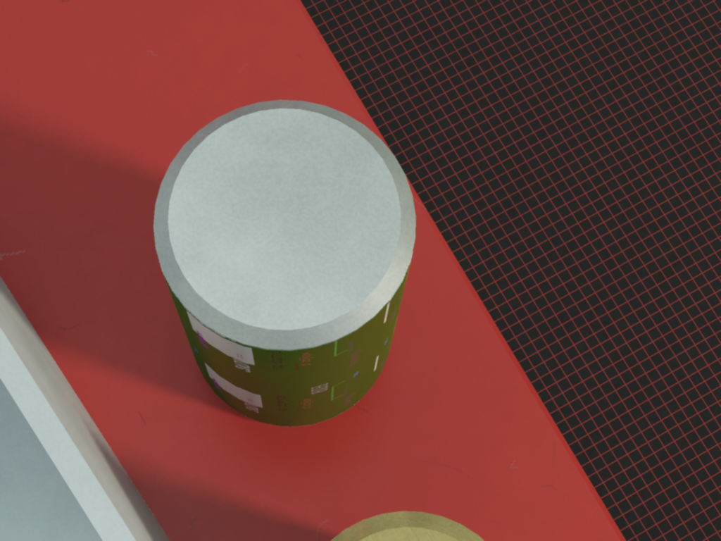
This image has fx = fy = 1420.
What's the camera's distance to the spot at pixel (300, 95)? 493mm.
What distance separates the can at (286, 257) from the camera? 350mm.
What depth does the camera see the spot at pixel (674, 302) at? 1410mm.
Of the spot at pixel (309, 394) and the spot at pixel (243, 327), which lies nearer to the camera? The spot at pixel (243, 327).
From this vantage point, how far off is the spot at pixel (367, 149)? 358mm.
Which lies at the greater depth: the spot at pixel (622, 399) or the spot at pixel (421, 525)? The spot at pixel (622, 399).
